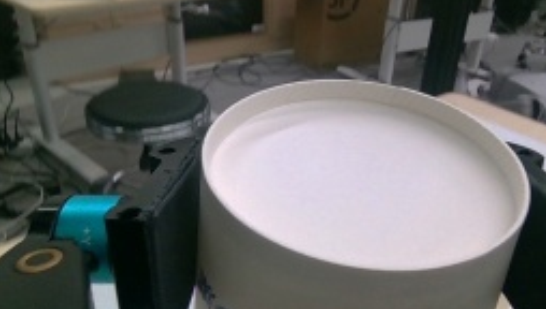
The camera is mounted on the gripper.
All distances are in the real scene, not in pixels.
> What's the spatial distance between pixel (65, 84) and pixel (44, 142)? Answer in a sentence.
distance from pixel (65, 84) to pixel (44, 142) is roughly 84 cm
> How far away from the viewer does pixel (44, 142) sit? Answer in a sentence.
The image puts pixel (44, 142) at a depth of 178 cm.
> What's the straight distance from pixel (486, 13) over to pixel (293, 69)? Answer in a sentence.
The vector from pixel (486, 13) to pixel (293, 69) has a length of 114 cm.
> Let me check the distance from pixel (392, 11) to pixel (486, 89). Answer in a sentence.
The vector from pixel (392, 11) to pixel (486, 89) has a length of 64 cm.
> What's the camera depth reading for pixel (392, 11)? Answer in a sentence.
Pixel (392, 11) has a depth from the camera of 229 cm.
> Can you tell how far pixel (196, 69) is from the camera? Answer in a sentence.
The camera is separated from pixel (196, 69) by 277 cm.
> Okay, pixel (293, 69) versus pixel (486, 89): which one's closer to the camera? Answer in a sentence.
Between pixel (293, 69) and pixel (486, 89), the one that comes first in depth is pixel (486, 89).
